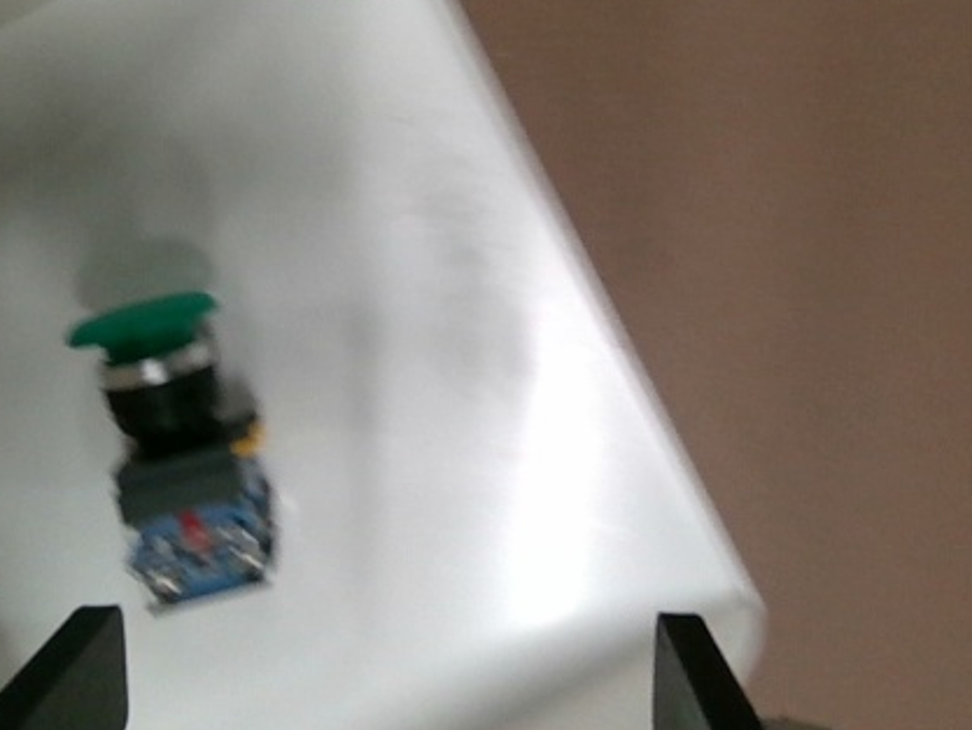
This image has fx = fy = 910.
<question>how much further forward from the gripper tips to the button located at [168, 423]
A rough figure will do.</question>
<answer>10 centimeters.</answer>
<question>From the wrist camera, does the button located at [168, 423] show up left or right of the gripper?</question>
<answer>Left.</answer>
